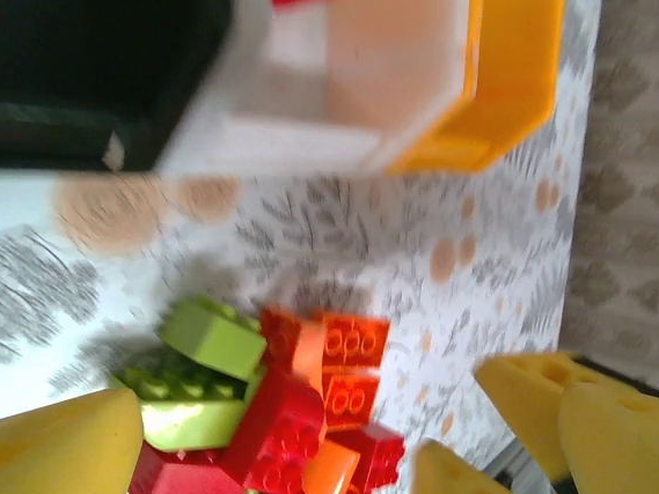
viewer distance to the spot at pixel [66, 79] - 16 centimetres
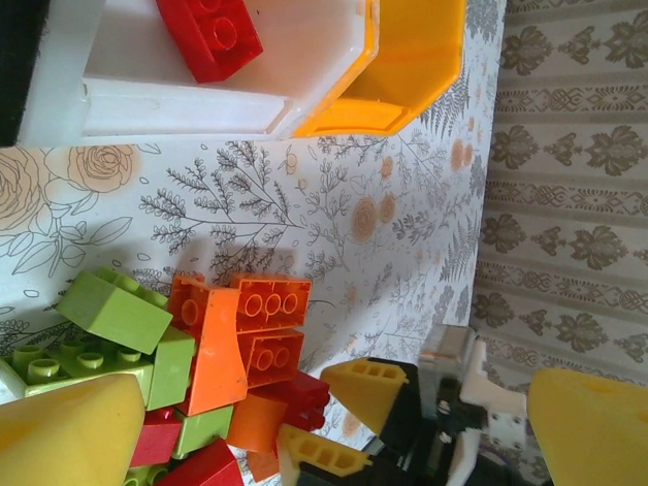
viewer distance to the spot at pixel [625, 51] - 52 centimetres
